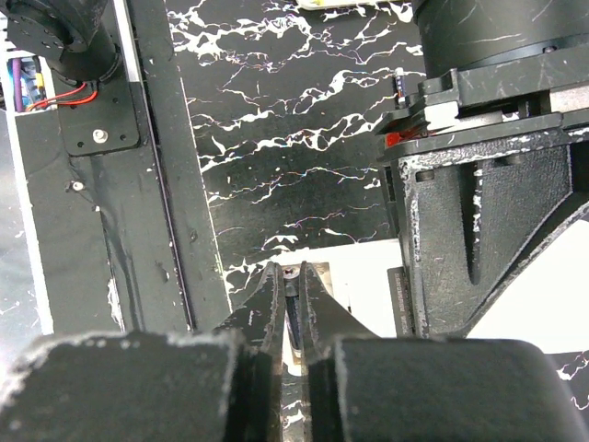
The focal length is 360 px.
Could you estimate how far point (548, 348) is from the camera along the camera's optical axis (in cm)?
14.3

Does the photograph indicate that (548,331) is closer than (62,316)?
Yes

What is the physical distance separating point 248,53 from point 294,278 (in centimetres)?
36.0

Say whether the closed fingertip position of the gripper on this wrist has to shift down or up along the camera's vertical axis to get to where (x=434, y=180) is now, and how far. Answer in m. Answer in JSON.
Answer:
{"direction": "up", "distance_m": 0.035}

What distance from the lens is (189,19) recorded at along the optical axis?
399mm

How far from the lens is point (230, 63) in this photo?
40.2 cm

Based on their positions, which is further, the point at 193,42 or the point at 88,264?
the point at 193,42

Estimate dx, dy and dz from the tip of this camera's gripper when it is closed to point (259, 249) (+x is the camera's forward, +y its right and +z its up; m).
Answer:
(0.233, -0.039, -0.006)

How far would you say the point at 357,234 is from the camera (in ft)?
1.324

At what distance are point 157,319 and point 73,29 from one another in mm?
258

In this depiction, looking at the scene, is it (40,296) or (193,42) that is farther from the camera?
(193,42)

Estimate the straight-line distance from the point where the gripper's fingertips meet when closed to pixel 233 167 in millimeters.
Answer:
261

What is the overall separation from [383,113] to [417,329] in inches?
13.40

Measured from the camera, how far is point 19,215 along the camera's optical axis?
342 mm

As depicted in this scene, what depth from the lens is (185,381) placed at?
0.032 metres

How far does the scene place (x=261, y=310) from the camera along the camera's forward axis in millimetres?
93

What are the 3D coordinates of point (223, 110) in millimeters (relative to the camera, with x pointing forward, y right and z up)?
(394, -82, 126)

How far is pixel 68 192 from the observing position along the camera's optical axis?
13.80 inches

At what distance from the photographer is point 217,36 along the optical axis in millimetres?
403

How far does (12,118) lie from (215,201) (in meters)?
0.213

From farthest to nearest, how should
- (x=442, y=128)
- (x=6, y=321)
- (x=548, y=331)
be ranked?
(x=6, y=321)
(x=548, y=331)
(x=442, y=128)

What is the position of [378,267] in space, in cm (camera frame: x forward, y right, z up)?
(14.5, 3.2, -1.7)

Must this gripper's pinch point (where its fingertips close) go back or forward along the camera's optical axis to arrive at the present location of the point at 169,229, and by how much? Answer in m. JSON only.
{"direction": "forward", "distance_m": 0.222}

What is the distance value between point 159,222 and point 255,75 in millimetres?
194

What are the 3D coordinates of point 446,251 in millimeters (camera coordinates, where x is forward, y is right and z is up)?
(132, 54, -10)

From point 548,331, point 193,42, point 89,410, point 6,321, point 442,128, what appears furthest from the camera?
point 193,42

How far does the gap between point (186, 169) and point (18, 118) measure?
0.167 metres
